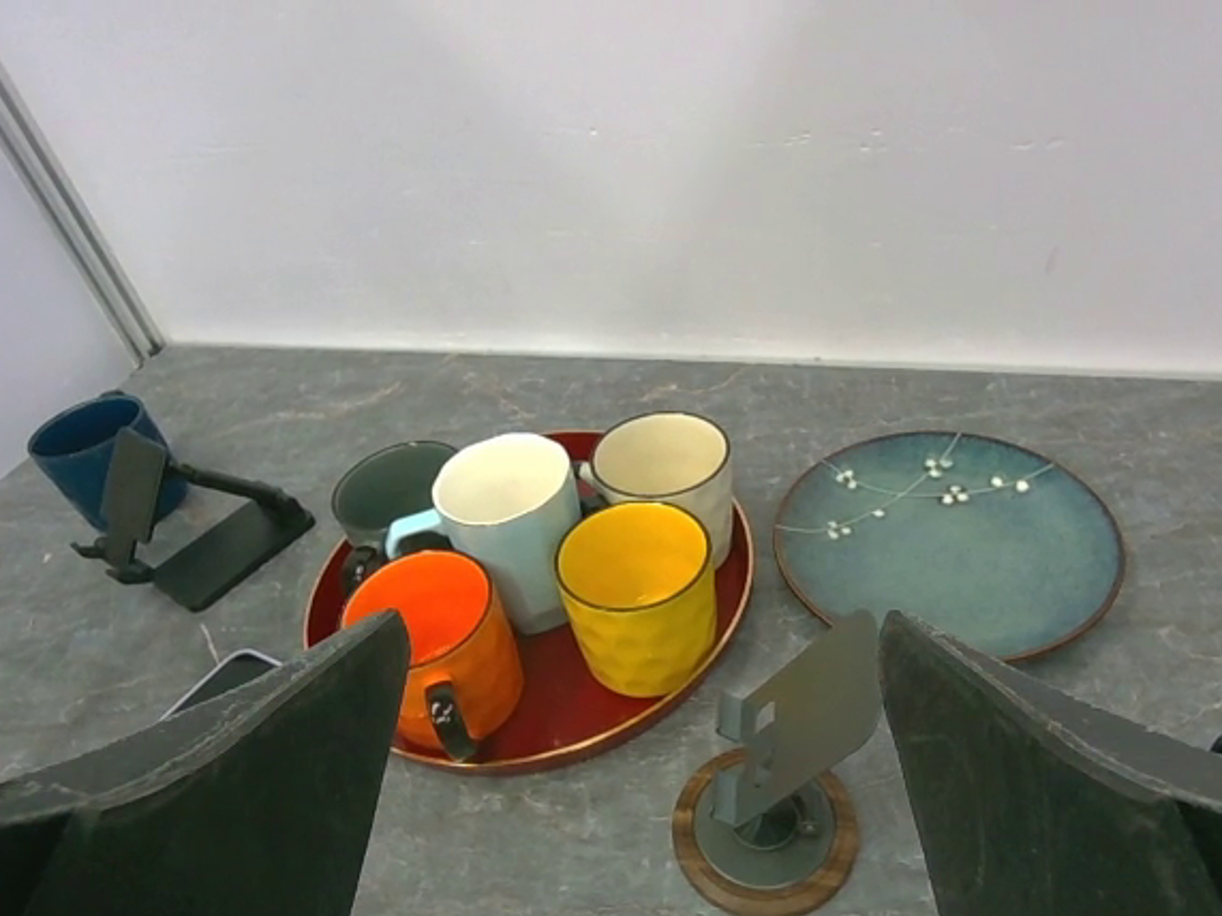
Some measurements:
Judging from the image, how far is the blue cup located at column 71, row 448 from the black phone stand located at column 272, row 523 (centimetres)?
Just about 19.4 cm.
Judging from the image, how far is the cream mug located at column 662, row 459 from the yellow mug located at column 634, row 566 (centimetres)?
Just about 7.6 cm.
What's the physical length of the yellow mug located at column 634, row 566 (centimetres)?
I'd put the yellow mug located at column 634, row 566 at 11.3 cm.
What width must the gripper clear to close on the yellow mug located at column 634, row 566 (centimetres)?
Maybe 8.0 cm.
